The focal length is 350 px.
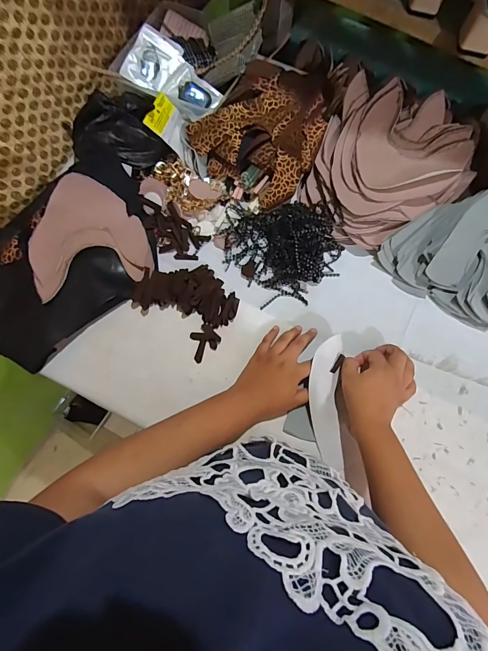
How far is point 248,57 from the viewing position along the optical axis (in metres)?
0.565

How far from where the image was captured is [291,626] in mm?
152

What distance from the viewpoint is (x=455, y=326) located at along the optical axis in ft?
1.683

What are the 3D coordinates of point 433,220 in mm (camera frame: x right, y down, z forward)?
(288, -159, 525)

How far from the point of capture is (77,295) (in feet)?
1.629

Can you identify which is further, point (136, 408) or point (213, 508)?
point (136, 408)

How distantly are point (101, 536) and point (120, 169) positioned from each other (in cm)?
50.6

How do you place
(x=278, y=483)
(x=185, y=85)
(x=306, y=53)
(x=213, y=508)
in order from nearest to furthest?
(x=213, y=508)
(x=278, y=483)
(x=185, y=85)
(x=306, y=53)

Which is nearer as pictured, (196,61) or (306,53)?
(196,61)

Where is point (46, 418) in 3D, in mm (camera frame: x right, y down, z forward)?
(-620, 290, 1085)

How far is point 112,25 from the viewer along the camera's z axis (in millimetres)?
618

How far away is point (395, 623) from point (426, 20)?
2.444 ft

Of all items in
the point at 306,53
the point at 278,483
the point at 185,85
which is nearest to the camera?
the point at 278,483

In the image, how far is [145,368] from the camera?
48.9 cm

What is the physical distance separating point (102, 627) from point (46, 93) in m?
0.731

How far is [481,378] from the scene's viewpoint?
0.494m

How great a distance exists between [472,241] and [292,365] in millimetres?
327

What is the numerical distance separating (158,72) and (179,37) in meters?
0.101

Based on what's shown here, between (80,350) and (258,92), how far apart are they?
0.478m

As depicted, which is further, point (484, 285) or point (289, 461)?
point (484, 285)

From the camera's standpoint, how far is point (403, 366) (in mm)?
458

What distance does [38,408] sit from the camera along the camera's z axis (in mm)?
997

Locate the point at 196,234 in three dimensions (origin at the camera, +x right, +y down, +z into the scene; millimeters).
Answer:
(-74, -142, 542)
